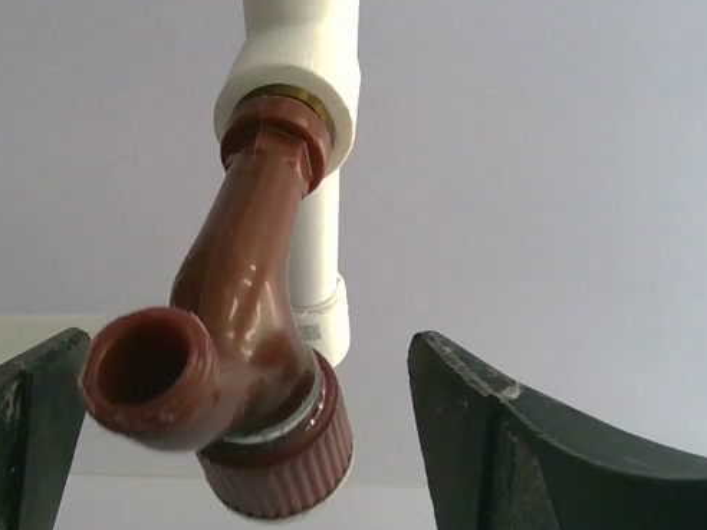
[request] Estimate depth: the spot at pixel x=423, y=479.
A: 48 inches
B: 28 inches
[reply] B
[request] what depth is the spot at pixel x=647, y=43 at
A: 43 inches
B: 21 inches
[reply] B
[request] Q: distance between the spot at pixel x=318, y=321 and the spot at pixel x=643, y=174?
A: 17 inches
B: 9 inches
[reply] A
